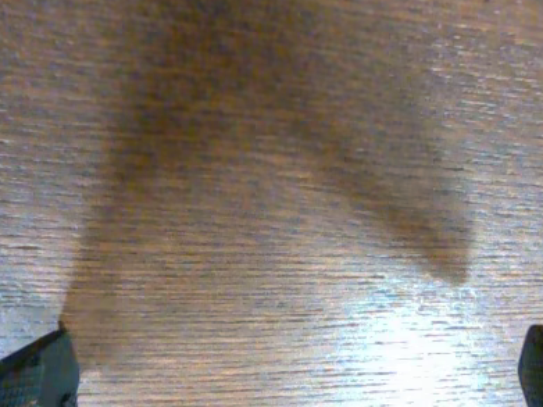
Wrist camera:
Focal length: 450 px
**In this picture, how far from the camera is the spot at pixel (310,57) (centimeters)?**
8.4cm

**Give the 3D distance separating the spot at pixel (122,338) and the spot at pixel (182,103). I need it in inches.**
2.1in

